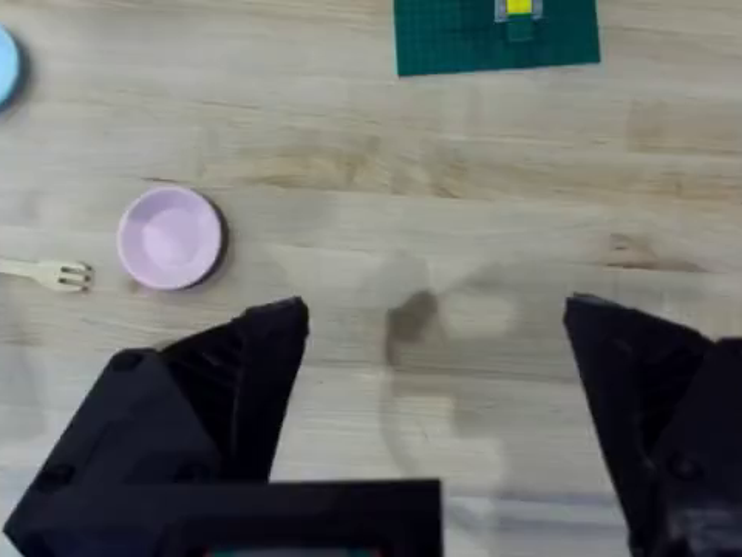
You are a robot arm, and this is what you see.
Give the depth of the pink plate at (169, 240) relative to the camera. 43.6 cm
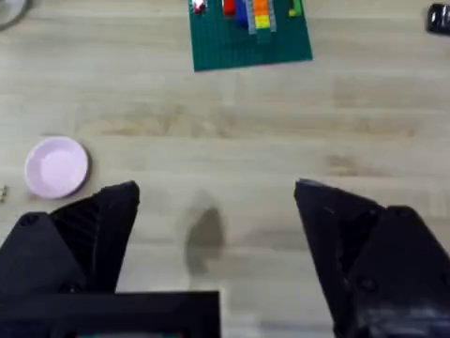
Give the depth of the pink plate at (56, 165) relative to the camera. 43.2 cm
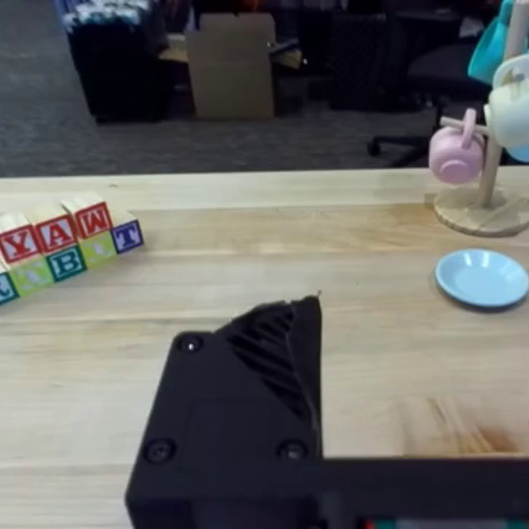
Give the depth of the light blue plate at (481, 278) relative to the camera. 47.6 cm
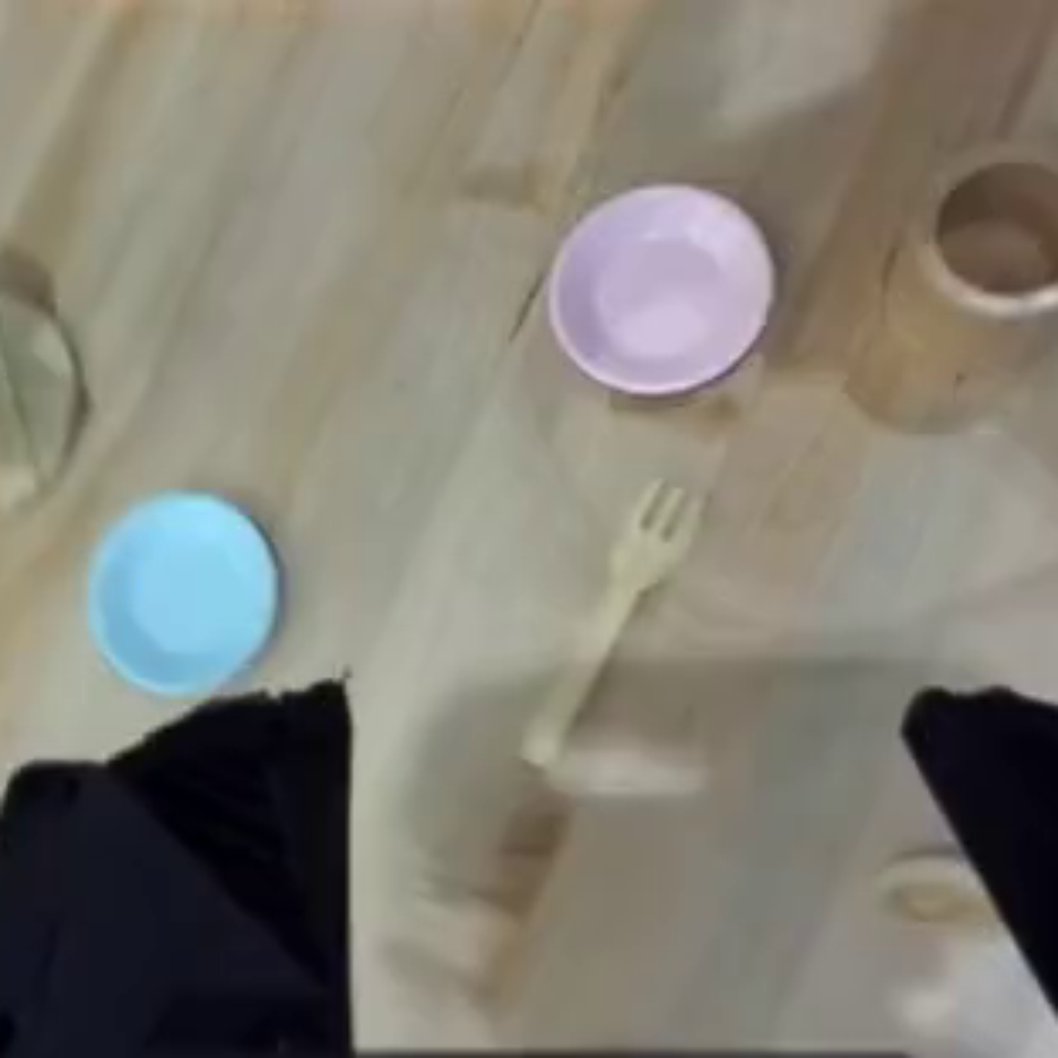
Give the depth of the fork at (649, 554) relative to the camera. 44.9 cm
